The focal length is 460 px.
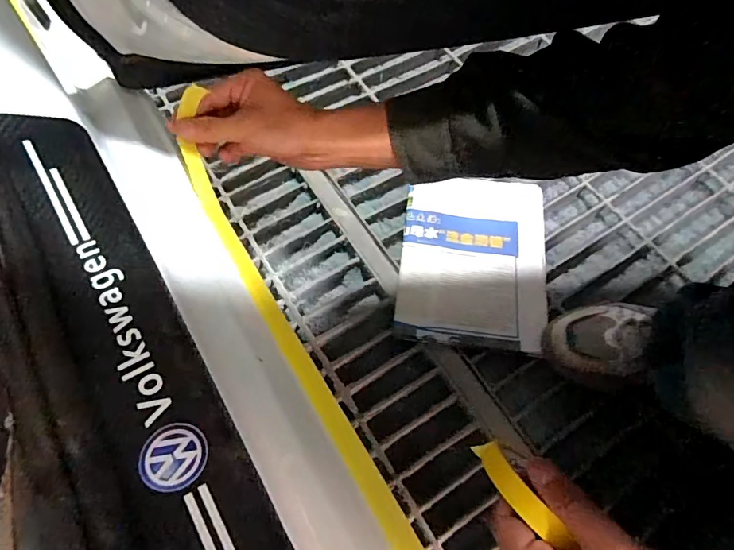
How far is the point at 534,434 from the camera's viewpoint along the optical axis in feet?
1.84

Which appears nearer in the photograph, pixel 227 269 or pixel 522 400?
pixel 227 269

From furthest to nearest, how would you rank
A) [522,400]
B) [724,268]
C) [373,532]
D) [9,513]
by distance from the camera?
1. [724,268]
2. [522,400]
3. [373,532]
4. [9,513]

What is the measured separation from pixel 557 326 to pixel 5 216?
22.02 inches

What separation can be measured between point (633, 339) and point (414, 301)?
26.6 centimetres

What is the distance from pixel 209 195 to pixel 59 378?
198mm

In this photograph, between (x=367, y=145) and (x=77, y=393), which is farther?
(x=367, y=145)

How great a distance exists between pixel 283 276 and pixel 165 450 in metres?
0.46

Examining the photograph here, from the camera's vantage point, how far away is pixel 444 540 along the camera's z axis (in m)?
0.51

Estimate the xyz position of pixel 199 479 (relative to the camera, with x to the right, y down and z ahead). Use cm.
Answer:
(-7.9, 9.6, 21.5)

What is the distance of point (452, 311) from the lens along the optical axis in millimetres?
621

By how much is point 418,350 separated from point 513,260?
192mm

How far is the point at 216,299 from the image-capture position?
309 mm

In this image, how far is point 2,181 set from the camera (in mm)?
275

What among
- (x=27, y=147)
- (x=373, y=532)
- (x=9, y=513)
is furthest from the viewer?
(x=27, y=147)

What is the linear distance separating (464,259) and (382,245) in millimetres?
120

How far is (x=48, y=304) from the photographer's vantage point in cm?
24.0

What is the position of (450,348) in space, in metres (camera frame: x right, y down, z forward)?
(0.109, 0.096, 0.601)

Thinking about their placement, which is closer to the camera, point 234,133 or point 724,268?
point 234,133

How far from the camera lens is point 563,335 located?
56.7 cm

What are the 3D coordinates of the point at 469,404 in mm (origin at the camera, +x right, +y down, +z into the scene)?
(129, 164, 579)

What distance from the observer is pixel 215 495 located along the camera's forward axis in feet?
0.70

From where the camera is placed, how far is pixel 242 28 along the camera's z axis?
25.2 centimetres
